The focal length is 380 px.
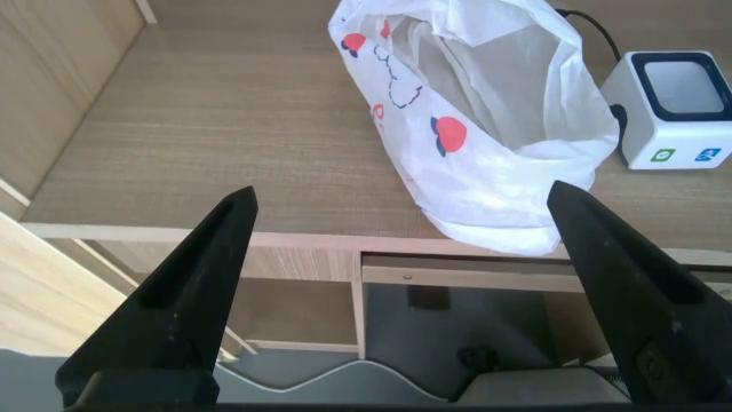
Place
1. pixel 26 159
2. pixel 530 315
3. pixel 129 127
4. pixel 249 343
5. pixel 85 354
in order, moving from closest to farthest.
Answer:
pixel 85 354 → pixel 26 159 → pixel 129 127 → pixel 249 343 → pixel 530 315

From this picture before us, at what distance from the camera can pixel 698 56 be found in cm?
38.1

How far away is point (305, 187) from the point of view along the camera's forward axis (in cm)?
37.0

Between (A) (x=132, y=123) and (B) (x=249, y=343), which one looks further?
(B) (x=249, y=343)

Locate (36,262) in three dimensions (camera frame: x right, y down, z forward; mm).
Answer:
(-381, 52, 430)

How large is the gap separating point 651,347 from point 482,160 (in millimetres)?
197

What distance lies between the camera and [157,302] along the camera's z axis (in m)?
0.083

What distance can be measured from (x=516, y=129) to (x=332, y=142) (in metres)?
0.201

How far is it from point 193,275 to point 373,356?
0.934 meters

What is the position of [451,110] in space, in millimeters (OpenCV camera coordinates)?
(63, -77, 268)

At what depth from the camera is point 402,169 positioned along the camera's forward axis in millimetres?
313

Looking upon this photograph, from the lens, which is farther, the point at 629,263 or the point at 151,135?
the point at 151,135

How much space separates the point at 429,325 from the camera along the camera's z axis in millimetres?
997

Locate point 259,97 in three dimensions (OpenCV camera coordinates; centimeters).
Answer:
(-12.4, -14.0, 43.8)

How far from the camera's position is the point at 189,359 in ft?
0.269

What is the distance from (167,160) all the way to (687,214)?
531mm

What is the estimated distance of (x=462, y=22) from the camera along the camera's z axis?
437 mm

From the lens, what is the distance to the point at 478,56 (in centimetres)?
44.7

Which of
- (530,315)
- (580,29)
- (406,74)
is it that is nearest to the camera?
(406,74)

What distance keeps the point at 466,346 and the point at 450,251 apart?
2.307 feet

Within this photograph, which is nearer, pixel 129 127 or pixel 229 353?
pixel 129 127

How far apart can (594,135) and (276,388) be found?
0.873 metres

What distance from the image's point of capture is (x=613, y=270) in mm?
91
